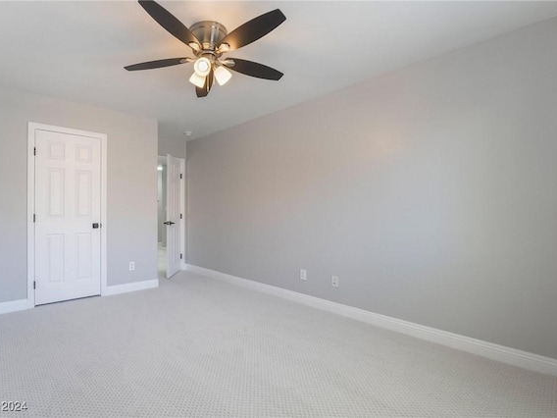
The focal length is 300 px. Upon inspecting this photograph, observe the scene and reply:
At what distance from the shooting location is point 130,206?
13.6 feet

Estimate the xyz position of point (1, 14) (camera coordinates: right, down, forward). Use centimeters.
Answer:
(-184, -130, 201)

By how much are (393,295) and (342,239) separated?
75 cm

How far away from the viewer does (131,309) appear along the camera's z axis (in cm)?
336

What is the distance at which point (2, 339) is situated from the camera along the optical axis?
254cm

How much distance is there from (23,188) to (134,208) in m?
1.19

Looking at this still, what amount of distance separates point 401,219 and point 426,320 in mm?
915

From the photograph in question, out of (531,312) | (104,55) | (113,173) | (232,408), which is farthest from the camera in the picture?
(113,173)

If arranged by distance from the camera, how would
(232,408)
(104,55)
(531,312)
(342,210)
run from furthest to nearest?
(342,210) > (104,55) > (531,312) > (232,408)

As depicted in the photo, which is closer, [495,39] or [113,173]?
[495,39]

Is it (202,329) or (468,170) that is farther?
(202,329)

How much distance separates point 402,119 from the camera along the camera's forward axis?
2.73 meters

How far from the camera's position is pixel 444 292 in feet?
8.10

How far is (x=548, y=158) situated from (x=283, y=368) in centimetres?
235

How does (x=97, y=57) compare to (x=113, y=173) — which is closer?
(x=97, y=57)

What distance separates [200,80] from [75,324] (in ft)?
8.51

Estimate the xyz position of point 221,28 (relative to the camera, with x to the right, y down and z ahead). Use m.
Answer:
(-0.39, -1.24, 2.04)

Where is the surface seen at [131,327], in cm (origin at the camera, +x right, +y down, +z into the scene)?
(-139, 113, 285)

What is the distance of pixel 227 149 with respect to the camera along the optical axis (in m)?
4.72

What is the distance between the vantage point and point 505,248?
7.11 ft

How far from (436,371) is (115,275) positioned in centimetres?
383

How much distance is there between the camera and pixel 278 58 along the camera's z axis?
2.52 meters

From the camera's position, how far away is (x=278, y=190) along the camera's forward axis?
3.89 meters
